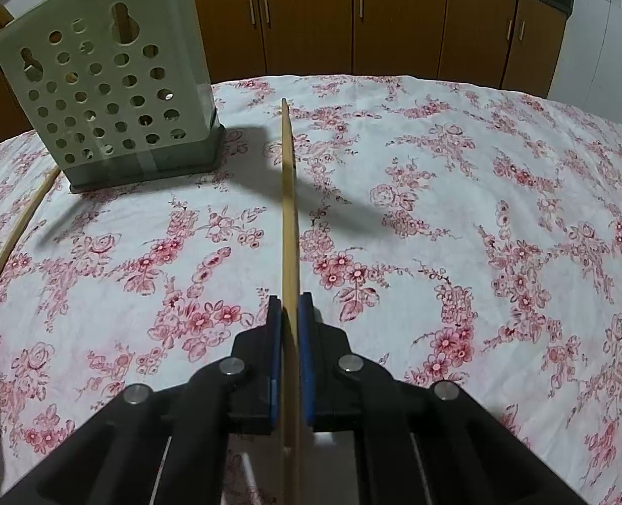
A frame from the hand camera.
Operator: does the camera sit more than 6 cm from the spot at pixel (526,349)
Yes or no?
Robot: yes
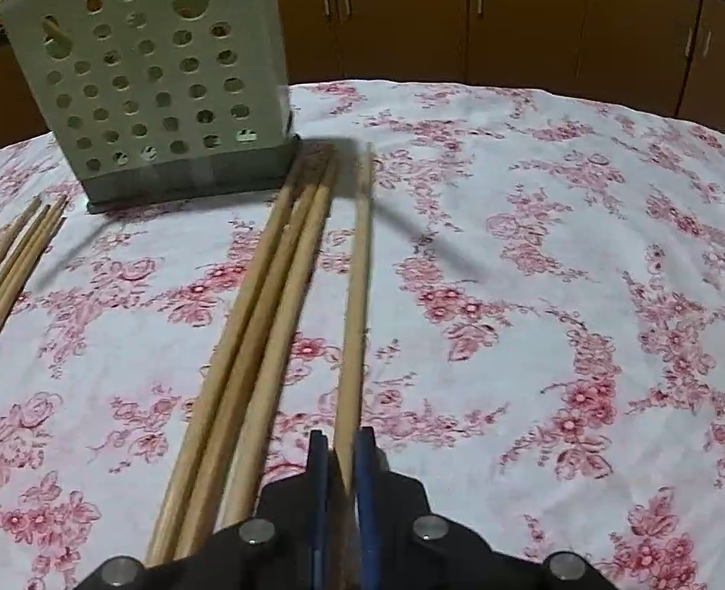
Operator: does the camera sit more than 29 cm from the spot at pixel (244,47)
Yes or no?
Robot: no
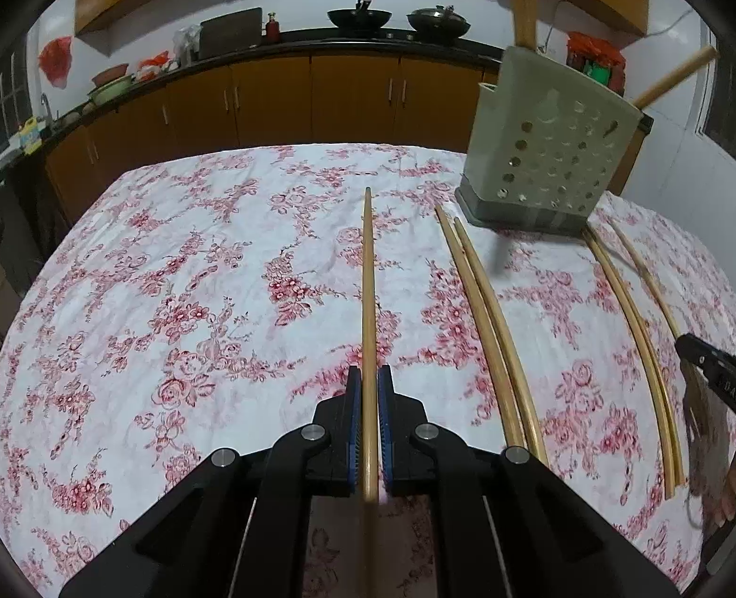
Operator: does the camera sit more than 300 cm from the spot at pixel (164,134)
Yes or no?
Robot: no
